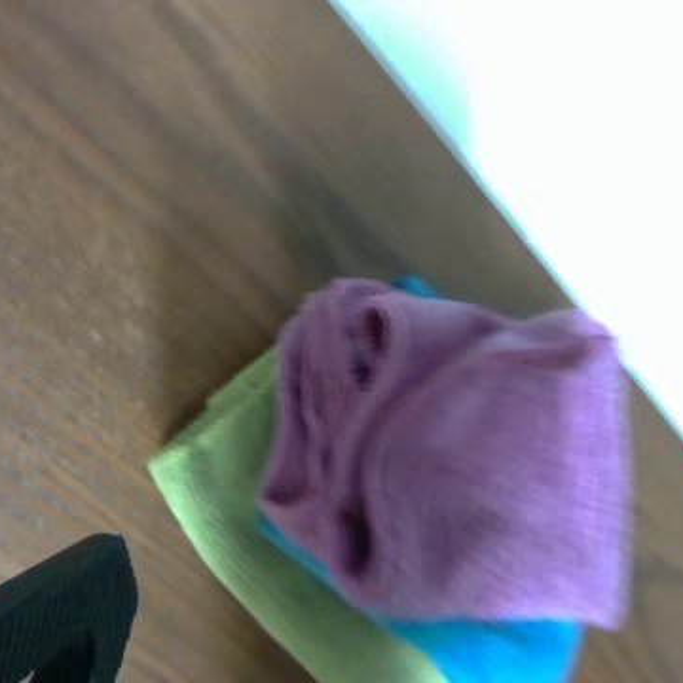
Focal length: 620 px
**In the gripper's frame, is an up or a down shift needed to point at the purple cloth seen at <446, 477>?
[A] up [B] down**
[B] down

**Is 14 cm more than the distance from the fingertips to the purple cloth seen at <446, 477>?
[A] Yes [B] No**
[A] Yes

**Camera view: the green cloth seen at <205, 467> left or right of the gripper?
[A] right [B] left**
[B] left

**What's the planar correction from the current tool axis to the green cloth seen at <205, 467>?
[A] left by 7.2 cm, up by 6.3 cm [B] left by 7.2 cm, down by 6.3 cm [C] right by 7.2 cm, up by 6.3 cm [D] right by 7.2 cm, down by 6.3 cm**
[B] left by 7.2 cm, down by 6.3 cm

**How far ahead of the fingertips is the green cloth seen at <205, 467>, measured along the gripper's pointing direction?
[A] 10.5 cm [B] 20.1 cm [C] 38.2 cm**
[A] 10.5 cm

